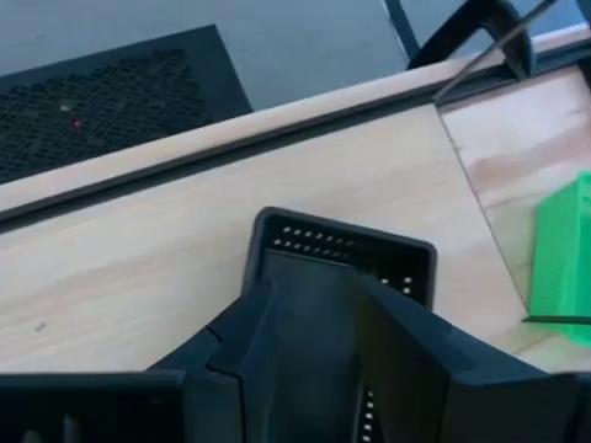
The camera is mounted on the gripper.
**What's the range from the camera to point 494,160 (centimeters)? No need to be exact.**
41 cm

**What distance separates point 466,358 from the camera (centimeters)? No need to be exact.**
6 cm

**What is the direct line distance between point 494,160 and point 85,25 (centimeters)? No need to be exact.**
122 cm

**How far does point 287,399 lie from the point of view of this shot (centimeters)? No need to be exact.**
26 cm

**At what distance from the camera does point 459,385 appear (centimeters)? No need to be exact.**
6 cm

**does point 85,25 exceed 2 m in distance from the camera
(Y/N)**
N

